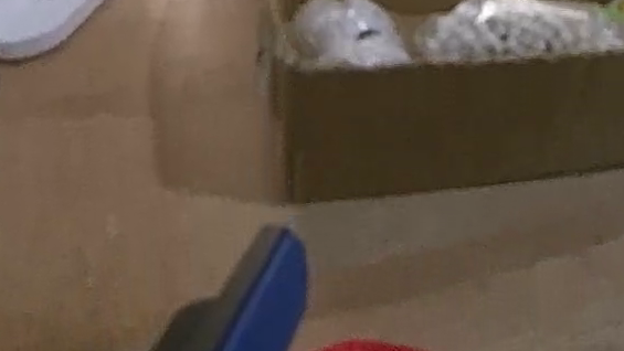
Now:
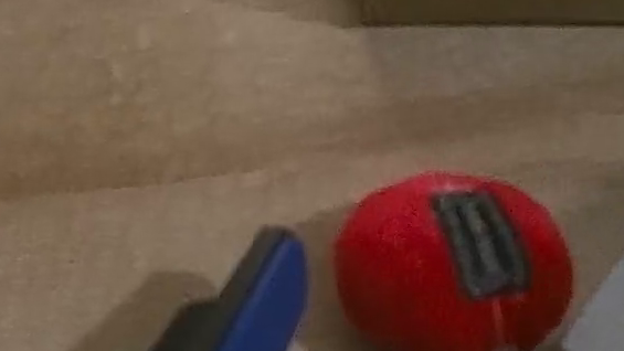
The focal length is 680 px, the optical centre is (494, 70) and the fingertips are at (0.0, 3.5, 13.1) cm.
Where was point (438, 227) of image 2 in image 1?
out of view
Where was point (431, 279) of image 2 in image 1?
out of view
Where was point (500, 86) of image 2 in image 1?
[417, 251]
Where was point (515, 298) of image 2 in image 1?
out of view
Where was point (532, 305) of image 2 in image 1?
out of view
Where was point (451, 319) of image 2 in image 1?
out of view
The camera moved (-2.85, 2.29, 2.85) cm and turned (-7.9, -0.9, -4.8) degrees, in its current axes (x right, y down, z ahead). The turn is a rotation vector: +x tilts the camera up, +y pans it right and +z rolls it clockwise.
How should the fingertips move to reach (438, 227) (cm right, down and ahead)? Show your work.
Same point in image 1: out of view, so can't triangulate
Depth by eye: about 13.0 cm
Right of the camera = (x - centre x) * depth / focal length = (438 - 494) * 13.0 / 680 = -1.1 cm
Down from the camera = (y - centre y) * depth / focal length = (227 - 70) * 13.0 / 680 = 3.0 cm
From the fingertips = (right, down, depth) - fingertips = (-1.1, 3.0, 13.0) - (0.0, 3.5, 13.1) = (-1.1, -0.5, -0.1) cm
Would the fingertips close on that exact spot? yes
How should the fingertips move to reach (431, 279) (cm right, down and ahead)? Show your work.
Same point in image 1: out of view, so can't triangulate
Depth by eye: about 12.2 cm
Right of the camera: about -1.2 cm
Down from the camera: about 3.9 cm
From the fingertips = (right, down, depth) - fingertips = (-1.2, 3.9, 12.2) - (0.0, 3.5, 13.1) = (-1.2, 0.4, -0.9) cm
Would the fingertips close on that exact spot? yes
